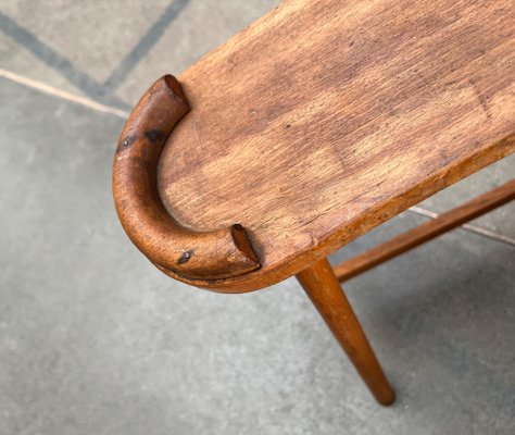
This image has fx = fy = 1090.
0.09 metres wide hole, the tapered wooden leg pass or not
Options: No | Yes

Yes

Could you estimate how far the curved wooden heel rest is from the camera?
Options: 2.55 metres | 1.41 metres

1.41 metres

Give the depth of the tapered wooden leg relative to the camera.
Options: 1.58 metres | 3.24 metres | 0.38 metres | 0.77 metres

1.58 metres

